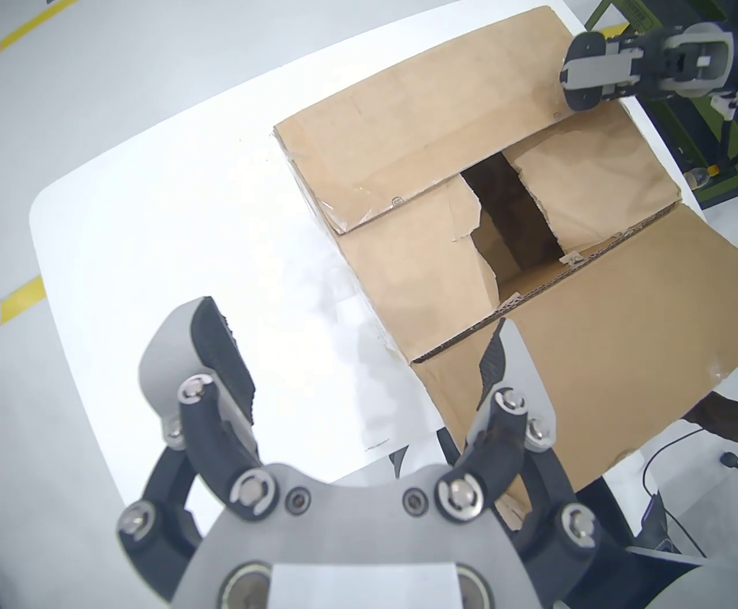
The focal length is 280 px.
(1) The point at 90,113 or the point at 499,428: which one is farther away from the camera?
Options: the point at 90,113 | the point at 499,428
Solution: the point at 90,113
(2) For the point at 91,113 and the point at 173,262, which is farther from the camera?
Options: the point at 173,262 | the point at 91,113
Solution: the point at 91,113
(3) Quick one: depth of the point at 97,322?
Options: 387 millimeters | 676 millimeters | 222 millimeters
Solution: 387 millimeters
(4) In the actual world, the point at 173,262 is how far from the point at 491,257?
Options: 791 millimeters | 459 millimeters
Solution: 459 millimeters
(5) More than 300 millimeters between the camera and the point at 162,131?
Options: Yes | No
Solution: Yes
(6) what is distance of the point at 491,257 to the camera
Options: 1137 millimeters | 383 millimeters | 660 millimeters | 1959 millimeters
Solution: 383 millimeters
